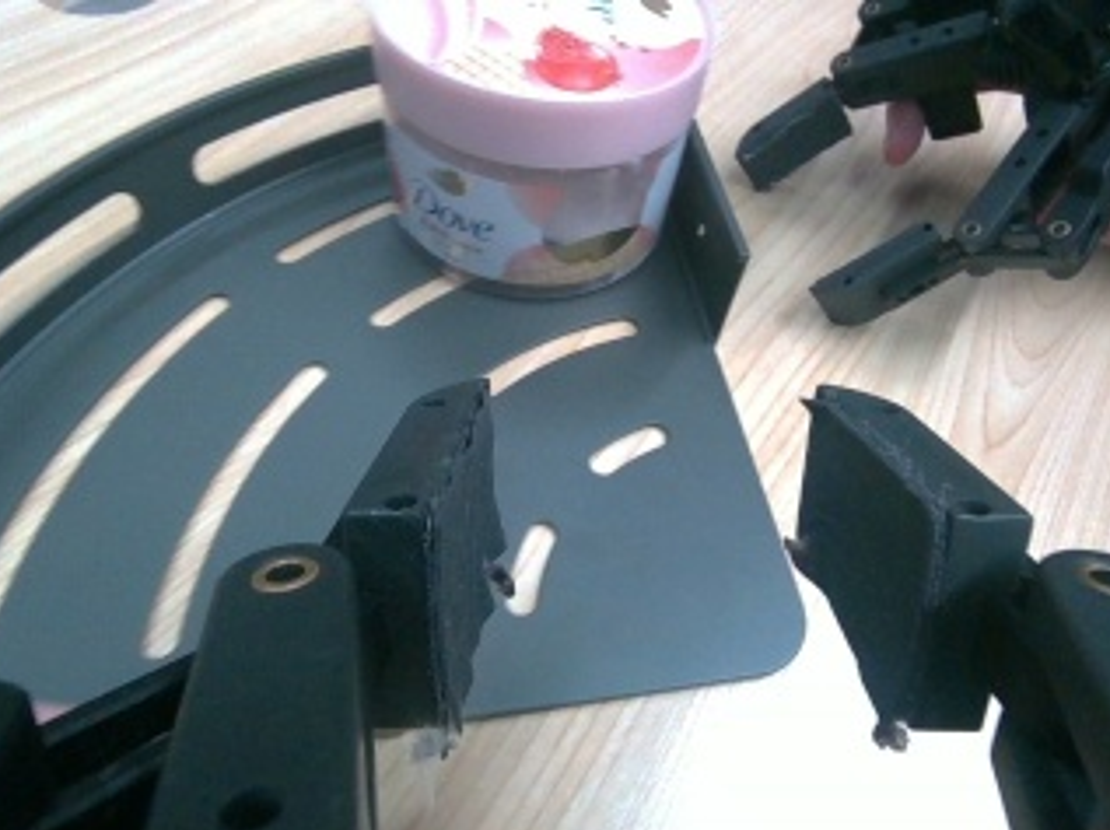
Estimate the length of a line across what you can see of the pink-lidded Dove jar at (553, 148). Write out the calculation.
Real size: about 8.2 cm
Endpoints: (390, 148), (681, 148)
Size in pixels = 681 - 390 = 291 px
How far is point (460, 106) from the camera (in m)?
0.187
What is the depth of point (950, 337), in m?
0.258
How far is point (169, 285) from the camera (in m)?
0.226
